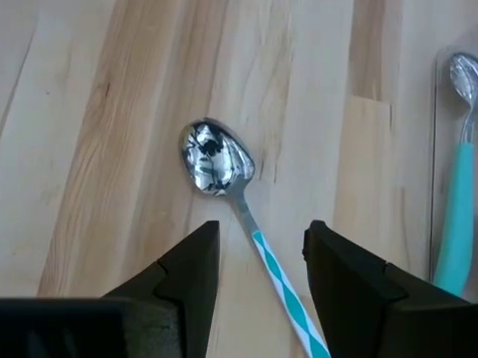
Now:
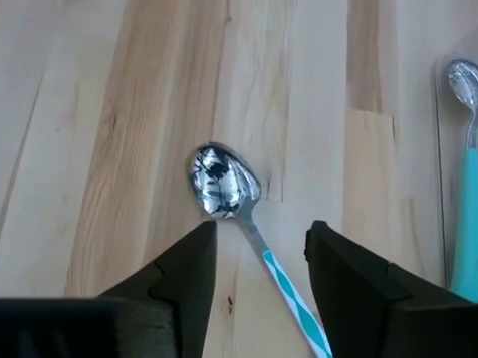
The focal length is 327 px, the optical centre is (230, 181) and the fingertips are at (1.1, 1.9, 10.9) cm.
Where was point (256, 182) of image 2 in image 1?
[250, 161]
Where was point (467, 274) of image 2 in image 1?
[451, 265]
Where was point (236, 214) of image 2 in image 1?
[227, 192]
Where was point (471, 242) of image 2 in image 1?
[457, 235]
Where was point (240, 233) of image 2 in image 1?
[230, 211]
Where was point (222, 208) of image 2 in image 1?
[214, 186]
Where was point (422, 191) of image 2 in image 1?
[414, 181]
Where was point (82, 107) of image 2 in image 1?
[74, 71]
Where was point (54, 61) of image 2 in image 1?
[46, 20]
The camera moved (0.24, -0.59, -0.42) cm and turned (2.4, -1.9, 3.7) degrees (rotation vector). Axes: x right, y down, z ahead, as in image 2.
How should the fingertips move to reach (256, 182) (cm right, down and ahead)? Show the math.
In image 1: (250, 161)
Lens distortion: small, but the shift is too small to rely on once the turn is undone
Estimated depth: about 21.6 cm
Right of the camera = (x - centre x) * depth / focal length = (256 - 230) * 21.6 / 327 = 1.7 cm
Down from the camera = (y - centre y) * depth / focal length = (182 - 181) * 21.6 / 327 = 0.1 cm
From the fingertips = (right, down, depth) - fingertips = (1.7, 0.1, 21.6) - (1.1, 1.9, 10.9) = (0.6, -1.8, 10.7) cm
Between the fingers? no
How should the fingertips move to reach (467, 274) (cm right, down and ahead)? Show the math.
In image 1: (451, 265)
Lens distortion: small
Corrected for the turn = (451, 265) rotated by (-2.4, 1.9, -3.7) degrees = (475, 267)
Parallax in x = 475 - 467 = 8 px, too small to triangulate
Estimated depth: about 21.2 cm
Right of the camera: about 15.6 cm
Down from the camera: about 6.1 cm
From the fingertips = (right, down, depth) - fingertips = (15.6, 6.1, 21.2) - (1.1, 1.9, 10.9) = (14.5, 4.2, 10.3) cm
Between the fingers? no
